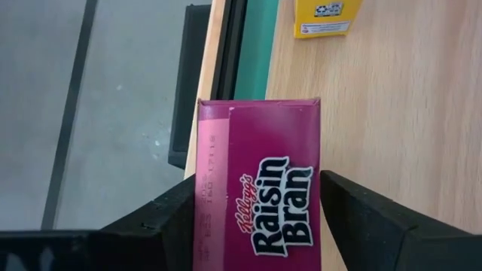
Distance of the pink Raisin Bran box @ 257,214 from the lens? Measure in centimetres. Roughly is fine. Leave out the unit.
7

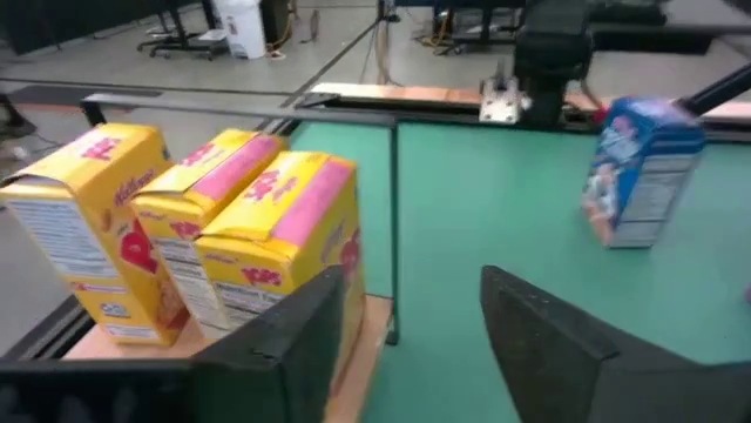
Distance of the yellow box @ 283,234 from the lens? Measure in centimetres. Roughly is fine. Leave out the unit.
14

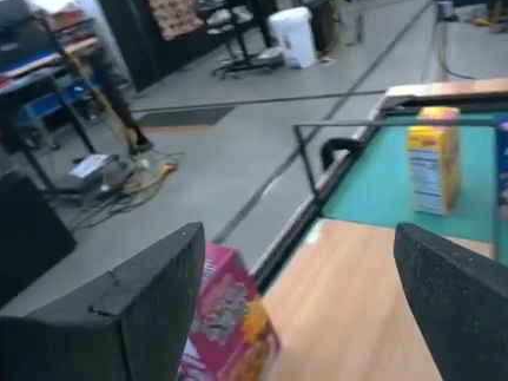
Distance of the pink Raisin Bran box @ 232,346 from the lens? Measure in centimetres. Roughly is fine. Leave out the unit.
29

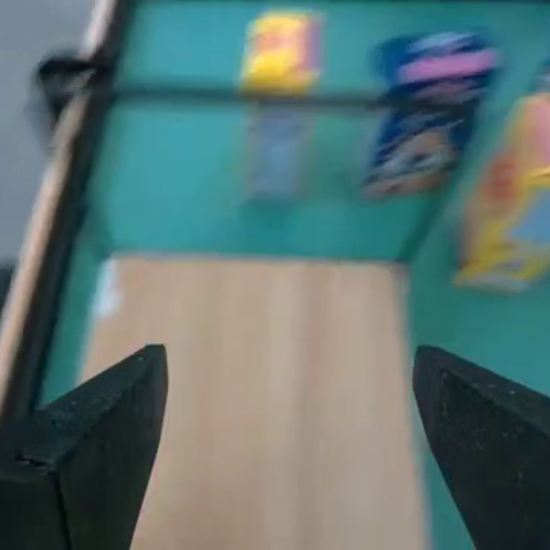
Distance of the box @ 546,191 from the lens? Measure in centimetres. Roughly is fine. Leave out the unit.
28

